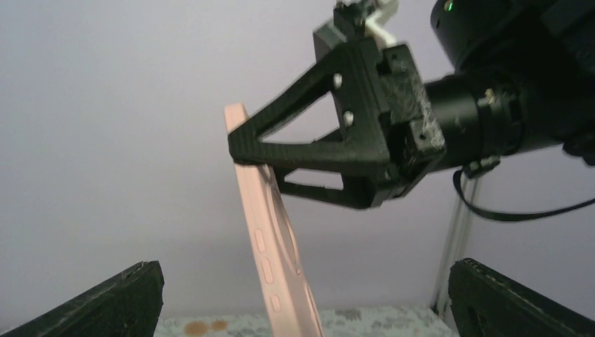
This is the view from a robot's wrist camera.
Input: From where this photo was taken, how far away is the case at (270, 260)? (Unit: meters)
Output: Approximately 0.138 m
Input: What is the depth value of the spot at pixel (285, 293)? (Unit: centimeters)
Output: Approximately 13.1 cm
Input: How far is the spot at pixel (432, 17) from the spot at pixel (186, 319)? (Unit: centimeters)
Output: Approximately 58.4 cm
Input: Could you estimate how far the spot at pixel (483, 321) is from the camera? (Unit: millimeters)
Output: Approximately 79 mm
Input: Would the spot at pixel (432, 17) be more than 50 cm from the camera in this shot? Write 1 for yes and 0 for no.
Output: 0
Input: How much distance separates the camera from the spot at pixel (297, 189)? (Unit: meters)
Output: Approximately 0.229 m
